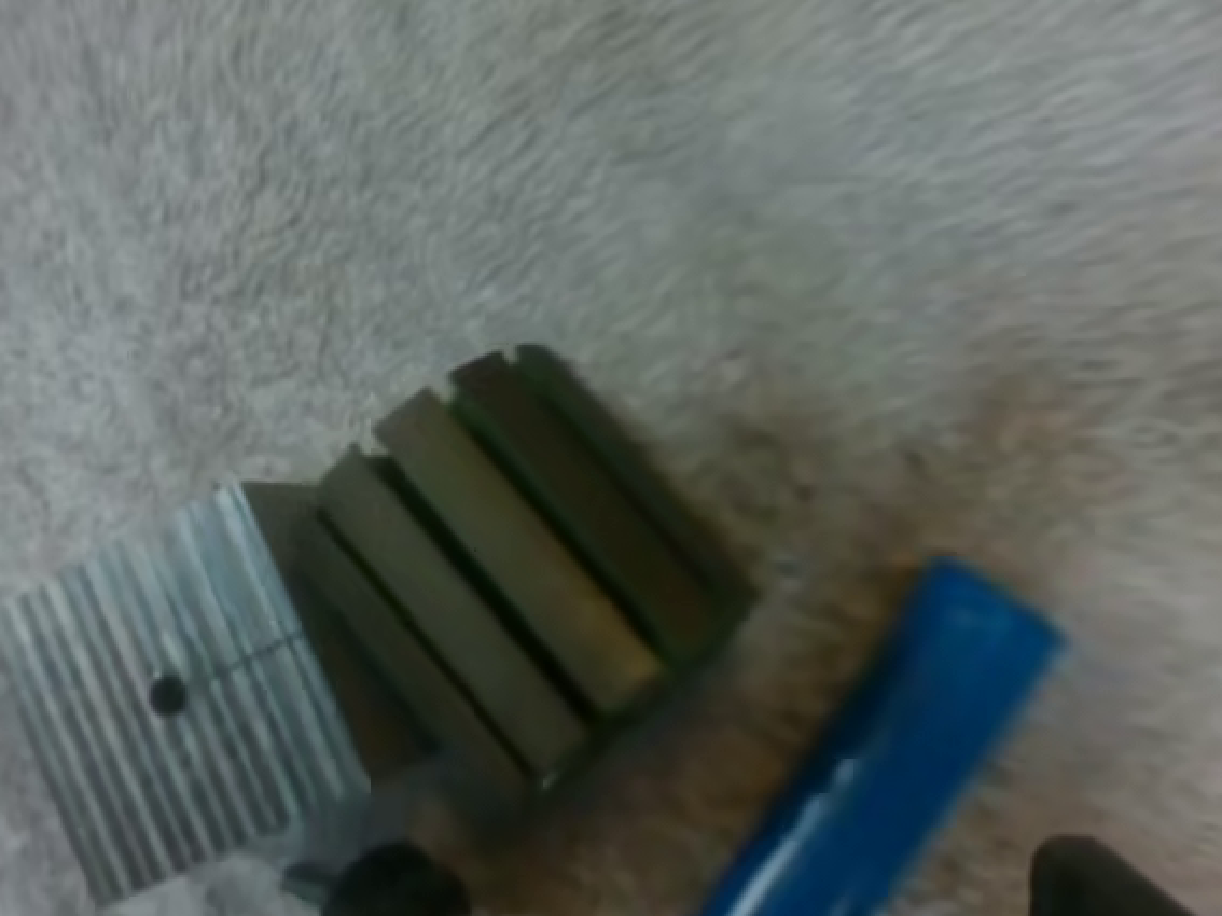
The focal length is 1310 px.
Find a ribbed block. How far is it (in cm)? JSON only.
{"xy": [533, 570], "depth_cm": 14.1}
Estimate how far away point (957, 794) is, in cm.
15.6
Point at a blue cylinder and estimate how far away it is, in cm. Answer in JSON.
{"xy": [865, 800], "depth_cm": 15.3}
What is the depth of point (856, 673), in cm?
16.6
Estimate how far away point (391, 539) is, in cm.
14.4
